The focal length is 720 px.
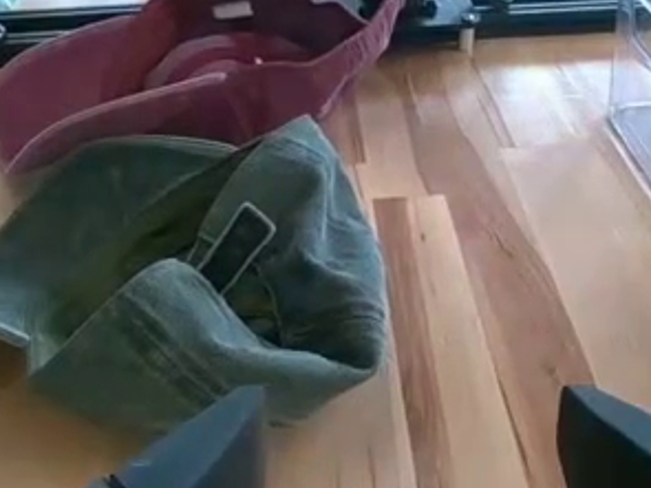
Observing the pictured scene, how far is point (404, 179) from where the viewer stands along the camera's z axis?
1.479 feet

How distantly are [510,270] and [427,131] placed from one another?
0.15 m

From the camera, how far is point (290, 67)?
0.46m

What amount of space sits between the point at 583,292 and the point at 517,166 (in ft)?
0.40

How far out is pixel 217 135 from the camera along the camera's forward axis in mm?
461

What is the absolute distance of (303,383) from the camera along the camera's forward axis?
0.27 m

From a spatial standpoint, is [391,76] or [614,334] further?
[391,76]

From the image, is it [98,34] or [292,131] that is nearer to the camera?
[292,131]

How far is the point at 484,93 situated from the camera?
0.54 m

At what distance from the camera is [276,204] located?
34.3 centimetres

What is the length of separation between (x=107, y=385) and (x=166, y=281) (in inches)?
1.65

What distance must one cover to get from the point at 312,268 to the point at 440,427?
0.289 feet

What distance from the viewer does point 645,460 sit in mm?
77

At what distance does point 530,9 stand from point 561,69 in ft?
0.28

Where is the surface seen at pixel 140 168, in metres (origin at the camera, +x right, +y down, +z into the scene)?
(-0.104, -0.042, 0.412)

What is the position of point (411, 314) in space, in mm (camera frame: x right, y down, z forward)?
(43, 36, 355)

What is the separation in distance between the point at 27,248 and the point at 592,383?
301mm

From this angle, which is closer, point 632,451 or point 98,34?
point 632,451

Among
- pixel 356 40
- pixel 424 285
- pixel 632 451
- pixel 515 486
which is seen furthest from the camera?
pixel 356 40

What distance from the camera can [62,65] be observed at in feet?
1.58

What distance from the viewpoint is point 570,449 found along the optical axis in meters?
0.10

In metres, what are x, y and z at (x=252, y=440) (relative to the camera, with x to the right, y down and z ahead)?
(-0.009, 0.025, 0.090)

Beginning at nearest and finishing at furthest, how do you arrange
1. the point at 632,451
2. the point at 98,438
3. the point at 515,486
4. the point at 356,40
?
the point at 632,451, the point at 515,486, the point at 98,438, the point at 356,40
